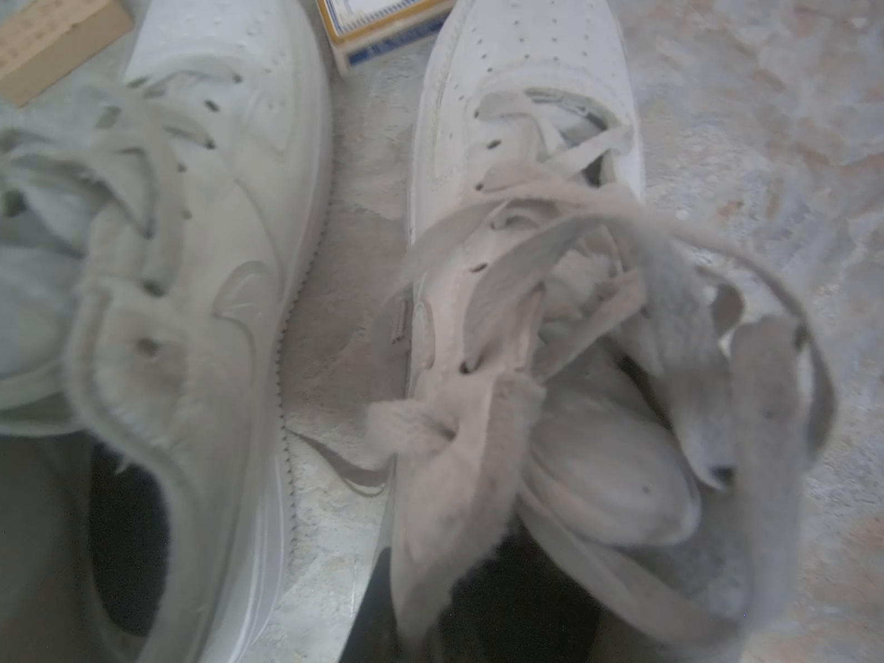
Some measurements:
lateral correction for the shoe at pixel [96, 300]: Left
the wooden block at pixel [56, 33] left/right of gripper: Left
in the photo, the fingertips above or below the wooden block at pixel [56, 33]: Below
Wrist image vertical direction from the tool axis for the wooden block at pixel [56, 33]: Up
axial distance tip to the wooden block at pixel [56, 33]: 164 mm
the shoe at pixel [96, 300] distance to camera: 67 mm
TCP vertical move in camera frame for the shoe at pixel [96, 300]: Up
